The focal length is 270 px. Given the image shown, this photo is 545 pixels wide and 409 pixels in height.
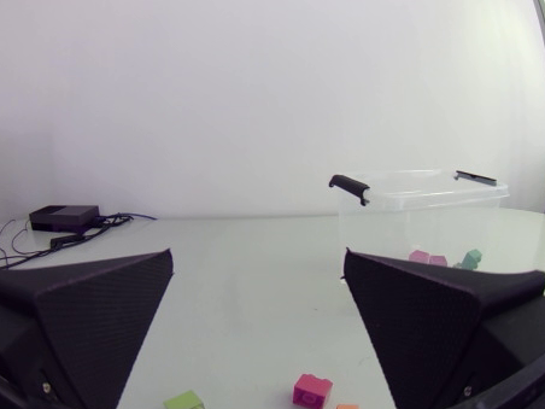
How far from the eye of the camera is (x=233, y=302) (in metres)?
0.400

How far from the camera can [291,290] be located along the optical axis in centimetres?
43.4

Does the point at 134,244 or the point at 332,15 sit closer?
the point at 134,244

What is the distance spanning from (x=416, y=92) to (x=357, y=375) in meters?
0.817

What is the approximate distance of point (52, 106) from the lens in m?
0.680

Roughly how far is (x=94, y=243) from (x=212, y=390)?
54.7 centimetres

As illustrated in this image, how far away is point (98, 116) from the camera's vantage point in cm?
70.7

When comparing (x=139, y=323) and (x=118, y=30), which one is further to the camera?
(x=118, y=30)

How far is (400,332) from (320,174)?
0.744 m

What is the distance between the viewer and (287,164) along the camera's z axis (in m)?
0.781

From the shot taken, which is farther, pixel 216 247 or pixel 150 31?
pixel 150 31

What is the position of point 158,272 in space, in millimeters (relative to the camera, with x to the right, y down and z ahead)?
(-40, 25, 89)

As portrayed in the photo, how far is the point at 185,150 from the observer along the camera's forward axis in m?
0.754

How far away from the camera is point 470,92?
0.740 m

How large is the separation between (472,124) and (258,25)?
0.811 metres

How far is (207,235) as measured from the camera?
0.673m

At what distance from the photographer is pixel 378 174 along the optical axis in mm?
469

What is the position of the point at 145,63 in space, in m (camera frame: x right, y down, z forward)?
(-0.378, -0.419, 0.675)

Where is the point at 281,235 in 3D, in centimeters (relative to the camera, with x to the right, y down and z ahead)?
(2.2, 7.7, 66.9)

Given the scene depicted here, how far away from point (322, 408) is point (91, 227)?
0.774 m

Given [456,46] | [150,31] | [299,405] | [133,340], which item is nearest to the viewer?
[133,340]

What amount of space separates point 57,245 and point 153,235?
0.897 ft

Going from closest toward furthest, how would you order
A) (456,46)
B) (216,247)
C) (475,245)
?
(475,245)
(216,247)
(456,46)
